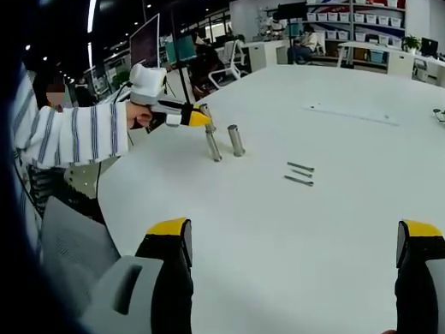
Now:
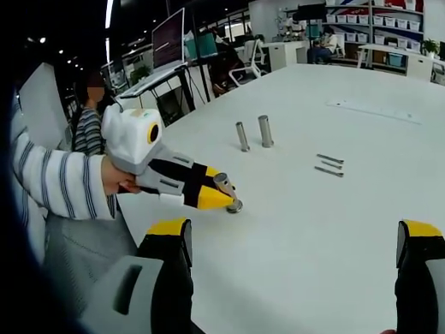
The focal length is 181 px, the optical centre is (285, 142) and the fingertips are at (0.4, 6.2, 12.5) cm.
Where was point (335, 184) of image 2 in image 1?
[304, 194]
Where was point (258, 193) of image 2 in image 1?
[228, 204]
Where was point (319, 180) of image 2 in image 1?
[288, 190]
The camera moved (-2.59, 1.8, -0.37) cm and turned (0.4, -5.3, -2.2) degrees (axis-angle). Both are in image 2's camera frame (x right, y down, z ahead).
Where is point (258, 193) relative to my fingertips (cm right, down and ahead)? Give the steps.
Same point in image 1: (228, 204)
Lens distortion: too large to triangulate
Estimated depth: about 27.2 cm
Right of the camera: about -4.1 cm
Down from the camera: about 7.9 cm
From the fingertips = (right, down, depth) - fingertips = (-4.1, 7.9, 27.2) - (0.4, 6.2, 12.5) = (-4.5, 1.7, 14.7) cm
Between the fingers? no
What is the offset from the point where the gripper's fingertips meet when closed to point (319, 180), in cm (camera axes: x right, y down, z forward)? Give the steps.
Same point in image 1: (288, 190)
Lens distortion: small
Corrected for the turn = (288, 190) rotated by (-0.4, 5.3, 2.2) degrees = (303, 192)
Shift in x = 303 - 319 = -16 px
Pixels from centre = 303 - 285 = 18 px
Depth = (focal length * move right - pixels from centre * move ahead) / shift = (181 * (-2.59) - 18 * (-0.37)) / (-16) = (-468.79 - (-6.66)) / (-16) = -462.13 / (-16) = 28.9 cm
Right of the camera: about 5.6 cm
Down from the camera: about 6.3 cm
From the fingertips = (right, down, depth) - fingertips = (5.6, 6.3, 28.9) - (0.4, 6.2, 12.5) = (5.2, 0.1, 16.4) cm
Between the fingers? no
